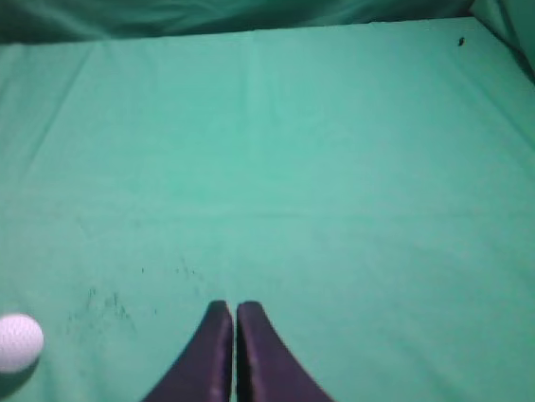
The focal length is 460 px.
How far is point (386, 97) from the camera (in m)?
0.516
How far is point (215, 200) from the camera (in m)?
0.436
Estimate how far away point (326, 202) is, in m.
0.419
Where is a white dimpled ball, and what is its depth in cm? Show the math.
Pixel: (14, 340)
Edges: (12, 314), (12, 373)
Size in the image = 373 - 314 = 59 px
True size ≈ 3.9 cm
Distance from the camera = focal length · true size / size in the image = 460 · 3.9 / 59 = 30.4 cm
